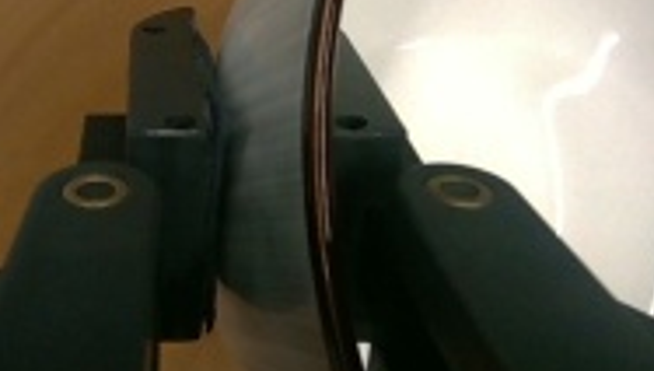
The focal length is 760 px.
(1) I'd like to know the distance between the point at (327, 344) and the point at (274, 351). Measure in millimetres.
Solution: 13 millimetres
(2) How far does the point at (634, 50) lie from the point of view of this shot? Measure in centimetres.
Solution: 13.7 centimetres
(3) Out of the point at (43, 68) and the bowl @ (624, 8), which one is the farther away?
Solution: The point at (43, 68)
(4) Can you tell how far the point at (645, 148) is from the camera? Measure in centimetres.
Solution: 14.2 centimetres
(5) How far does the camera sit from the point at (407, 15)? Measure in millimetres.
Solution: 133 millimetres
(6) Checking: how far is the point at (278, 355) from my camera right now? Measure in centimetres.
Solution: 8.4 centimetres
